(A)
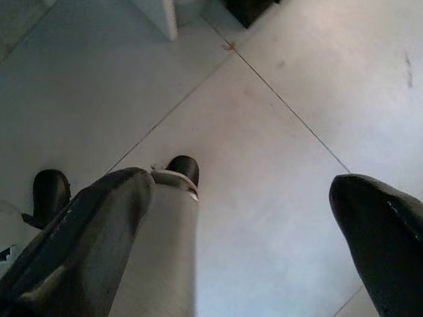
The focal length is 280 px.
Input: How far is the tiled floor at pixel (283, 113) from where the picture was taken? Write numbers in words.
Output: Sixty-two centimetres
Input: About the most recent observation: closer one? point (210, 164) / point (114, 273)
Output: Point (114, 273)
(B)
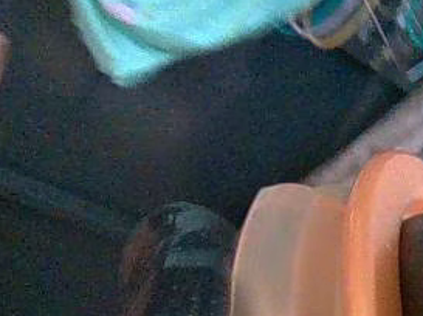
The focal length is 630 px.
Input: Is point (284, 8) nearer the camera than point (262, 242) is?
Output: No
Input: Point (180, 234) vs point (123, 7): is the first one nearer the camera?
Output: Yes
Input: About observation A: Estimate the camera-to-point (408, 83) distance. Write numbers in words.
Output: Sixty-three centimetres
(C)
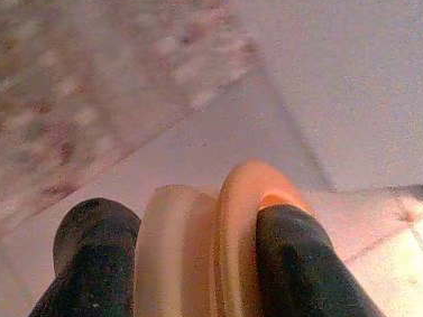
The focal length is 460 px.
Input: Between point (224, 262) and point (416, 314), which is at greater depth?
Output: Point (416, 314)
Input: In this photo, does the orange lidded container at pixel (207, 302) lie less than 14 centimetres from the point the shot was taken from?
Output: Yes
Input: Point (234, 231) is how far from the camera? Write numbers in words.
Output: Eight centimetres
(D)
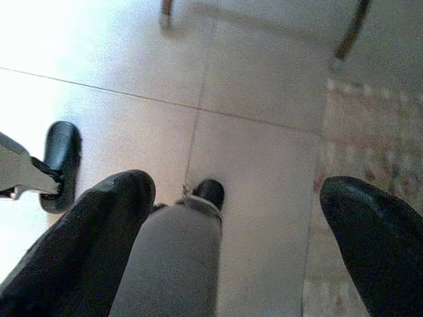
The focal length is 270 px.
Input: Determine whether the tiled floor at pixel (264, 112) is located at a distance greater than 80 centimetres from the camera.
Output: No
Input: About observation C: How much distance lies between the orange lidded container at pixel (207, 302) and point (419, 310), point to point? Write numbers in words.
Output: Eighty centimetres
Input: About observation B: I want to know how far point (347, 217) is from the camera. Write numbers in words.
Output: Nine centimetres
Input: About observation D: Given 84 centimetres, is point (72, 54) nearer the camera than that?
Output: Yes
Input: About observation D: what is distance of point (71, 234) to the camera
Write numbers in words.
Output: Six centimetres
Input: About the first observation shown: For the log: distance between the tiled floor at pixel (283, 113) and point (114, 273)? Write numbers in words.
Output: Fifty-nine centimetres
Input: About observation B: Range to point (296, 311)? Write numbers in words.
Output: Eight centimetres
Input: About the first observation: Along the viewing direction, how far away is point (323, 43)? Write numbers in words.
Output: Sixty-one centimetres
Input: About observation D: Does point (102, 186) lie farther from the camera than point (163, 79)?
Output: No
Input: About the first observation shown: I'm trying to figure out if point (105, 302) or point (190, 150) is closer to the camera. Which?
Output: Point (105, 302)
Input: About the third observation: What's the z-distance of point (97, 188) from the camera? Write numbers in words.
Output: Sixty-eight centimetres
